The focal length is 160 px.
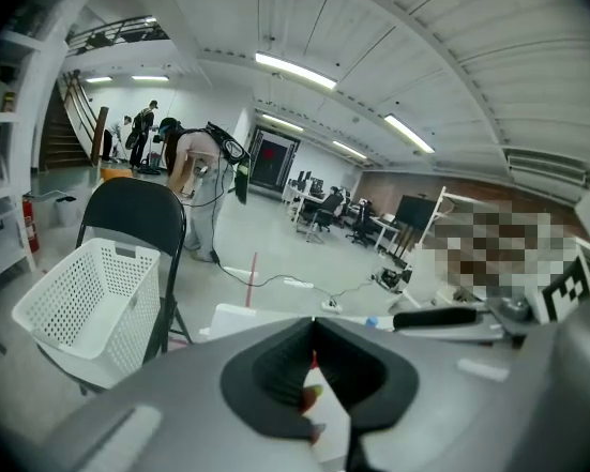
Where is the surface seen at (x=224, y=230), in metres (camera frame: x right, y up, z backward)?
(-0.996, 0.076, -2.208)

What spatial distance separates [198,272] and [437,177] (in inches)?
200.69

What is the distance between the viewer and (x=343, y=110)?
3.013m

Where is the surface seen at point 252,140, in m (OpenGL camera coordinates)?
(-1.431, 3.080, -4.783)

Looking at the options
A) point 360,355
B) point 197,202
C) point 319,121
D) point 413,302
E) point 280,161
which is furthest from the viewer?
point 280,161

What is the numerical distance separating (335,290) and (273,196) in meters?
4.277

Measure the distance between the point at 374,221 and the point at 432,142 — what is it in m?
2.425

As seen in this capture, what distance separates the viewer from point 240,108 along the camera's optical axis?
10.619 feet

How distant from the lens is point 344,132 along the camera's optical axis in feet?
13.617

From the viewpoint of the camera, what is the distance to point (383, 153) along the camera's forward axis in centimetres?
440.6

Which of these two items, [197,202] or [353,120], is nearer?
[197,202]

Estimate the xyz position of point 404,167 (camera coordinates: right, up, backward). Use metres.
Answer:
(3.331, 2.159, -4.131)

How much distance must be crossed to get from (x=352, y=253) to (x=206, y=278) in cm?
265.6

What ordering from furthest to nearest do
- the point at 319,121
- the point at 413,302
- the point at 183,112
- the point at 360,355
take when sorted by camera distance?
the point at 319,121
the point at 183,112
the point at 413,302
the point at 360,355

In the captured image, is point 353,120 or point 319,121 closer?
point 353,120

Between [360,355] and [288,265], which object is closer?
[360,355]

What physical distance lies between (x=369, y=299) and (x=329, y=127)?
4.731 meters

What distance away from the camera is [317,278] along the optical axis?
1.786m

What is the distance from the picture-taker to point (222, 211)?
2914mm

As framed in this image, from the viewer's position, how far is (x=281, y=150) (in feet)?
16.094

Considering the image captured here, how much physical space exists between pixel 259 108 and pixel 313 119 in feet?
5.129

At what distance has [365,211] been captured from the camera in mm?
3972

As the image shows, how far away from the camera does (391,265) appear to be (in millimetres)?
3097
